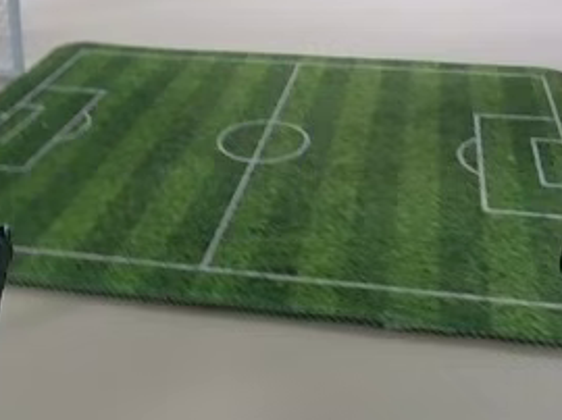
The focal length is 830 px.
Measured from the camera, the spot at pixel <450, 254> is 23.0 centimeters away.
Between the spot at pixel <38, 69> and the spot at pixel <390, 169>, the greater distance from the camera belongs to the spot at pixel <38, 69>.
Measured from the camera, the spot at pixel <440, 285> is 21.6 centimeters away.
